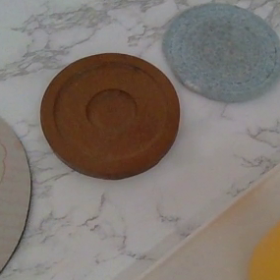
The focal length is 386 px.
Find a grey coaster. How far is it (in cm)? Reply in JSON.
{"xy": [223, 51], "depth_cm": 34.2}
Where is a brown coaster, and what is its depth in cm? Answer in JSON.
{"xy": [110, 114], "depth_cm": 30.6}
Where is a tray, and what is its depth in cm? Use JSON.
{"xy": [200, 270], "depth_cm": 27.0}
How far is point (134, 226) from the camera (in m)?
0.28
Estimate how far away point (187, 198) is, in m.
0.29
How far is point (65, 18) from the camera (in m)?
0.34
